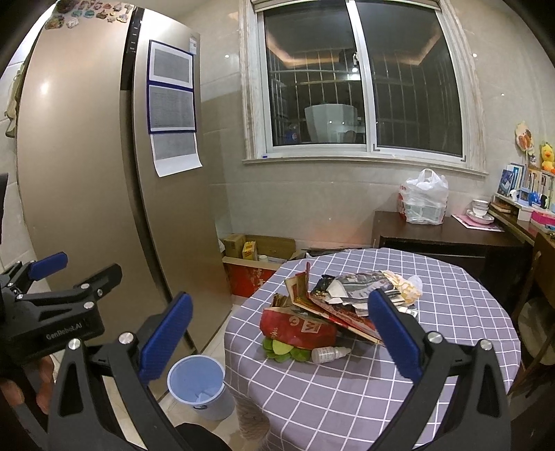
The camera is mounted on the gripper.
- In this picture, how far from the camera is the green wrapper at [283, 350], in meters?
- approx. 0.281 m
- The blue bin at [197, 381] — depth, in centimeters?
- approx. 75.8 cm
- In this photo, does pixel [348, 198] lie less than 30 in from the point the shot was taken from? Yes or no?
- no
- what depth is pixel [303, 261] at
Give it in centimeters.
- approx. 55.9 cm
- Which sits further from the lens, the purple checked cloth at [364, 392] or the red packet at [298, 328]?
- the red packet
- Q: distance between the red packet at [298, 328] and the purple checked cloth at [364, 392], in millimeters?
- approx. 141 mm
